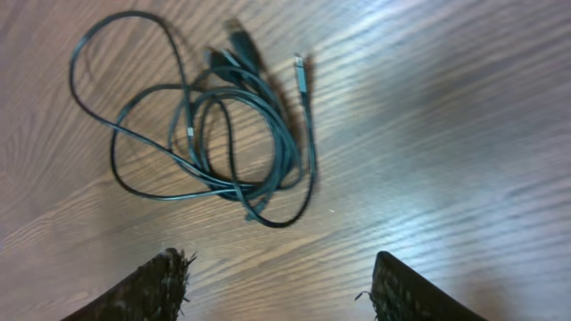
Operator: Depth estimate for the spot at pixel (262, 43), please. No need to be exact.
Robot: 9 in, roughly.
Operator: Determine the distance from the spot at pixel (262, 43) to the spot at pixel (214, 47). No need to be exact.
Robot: About 2 in.
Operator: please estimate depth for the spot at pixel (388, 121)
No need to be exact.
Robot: Looks like 9 in.
